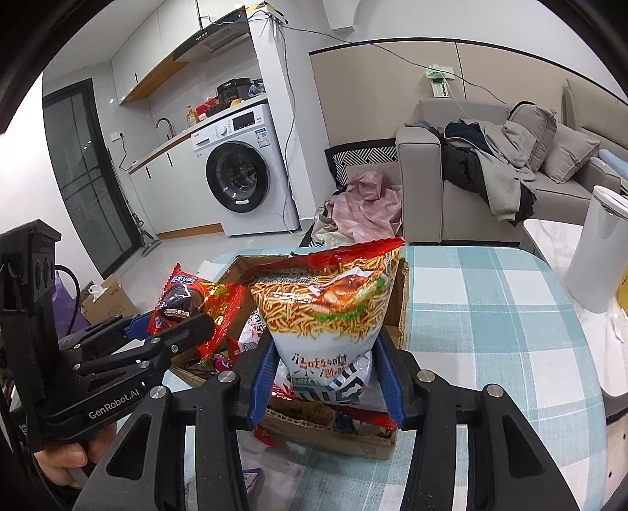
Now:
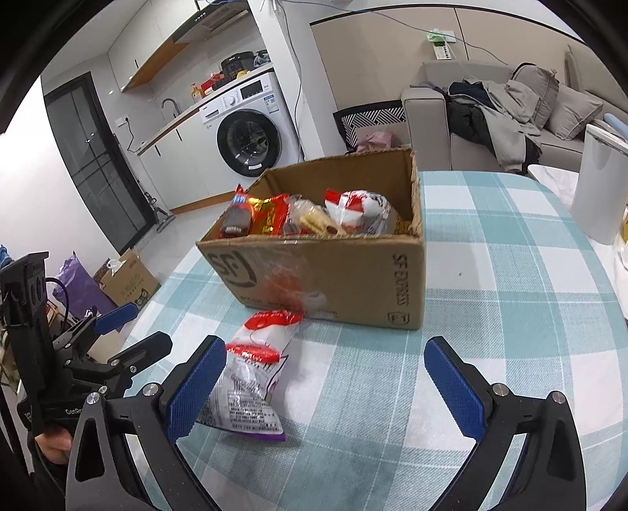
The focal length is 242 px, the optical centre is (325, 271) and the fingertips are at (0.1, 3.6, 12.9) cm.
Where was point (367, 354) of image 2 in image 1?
[335, 479]
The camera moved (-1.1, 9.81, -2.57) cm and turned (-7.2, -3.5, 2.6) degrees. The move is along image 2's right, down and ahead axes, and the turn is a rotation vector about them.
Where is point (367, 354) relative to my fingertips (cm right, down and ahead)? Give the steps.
Match in image 1: (335, 479)
Lens distortion: too large to triangulate
Depth: about 21.9 cm
Right of the camera: about 4.1 cm
Down from the camera: about 7.9 cm
From the fingertips = (right, down, depth) - fingertips = (4.1, 7.9, 21.9) - (0.1, 3.6, 12.9) = (4.0, 4.3, 9.0) cm
If I closed now, would that point be between the fingertips? no
